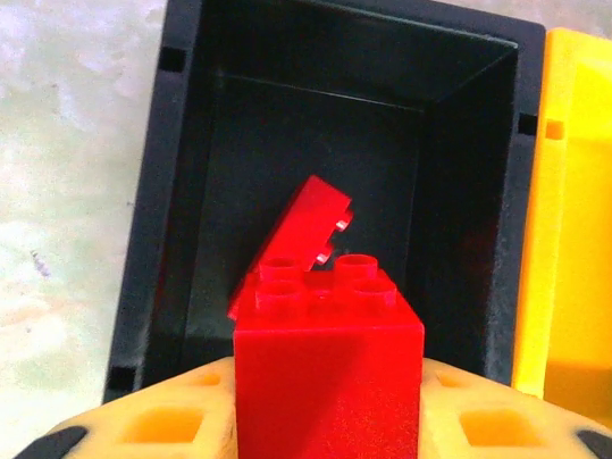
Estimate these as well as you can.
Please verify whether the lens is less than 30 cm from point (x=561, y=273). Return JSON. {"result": true}
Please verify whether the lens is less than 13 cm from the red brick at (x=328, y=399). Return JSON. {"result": true}
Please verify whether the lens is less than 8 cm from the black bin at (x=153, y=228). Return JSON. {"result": false}
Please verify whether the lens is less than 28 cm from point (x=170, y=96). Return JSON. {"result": true}
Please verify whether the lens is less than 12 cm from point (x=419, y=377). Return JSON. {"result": true}
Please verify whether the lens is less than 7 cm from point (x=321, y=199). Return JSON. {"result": false}
